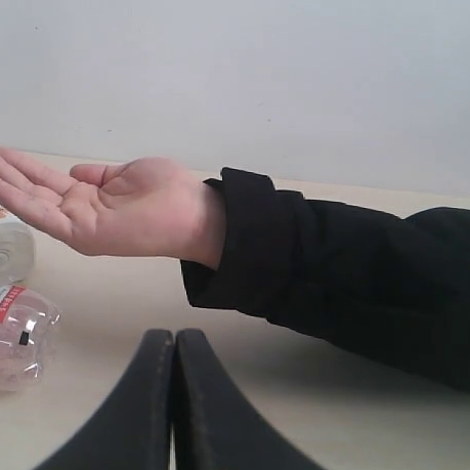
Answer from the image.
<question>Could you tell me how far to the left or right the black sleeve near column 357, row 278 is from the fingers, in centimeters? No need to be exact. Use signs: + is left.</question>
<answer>-11</answer>
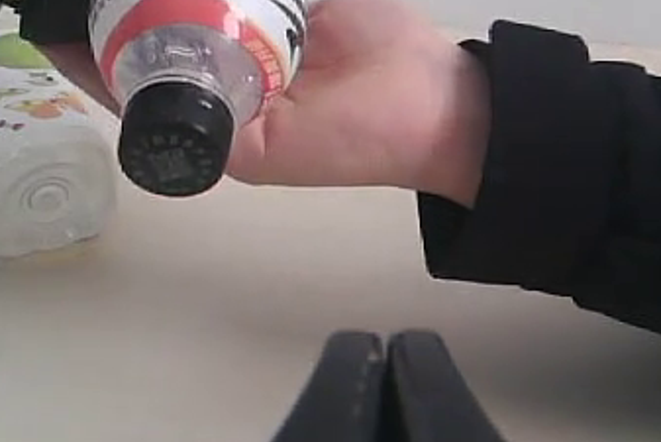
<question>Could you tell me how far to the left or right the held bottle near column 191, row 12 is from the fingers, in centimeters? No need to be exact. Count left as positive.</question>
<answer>5</answer>
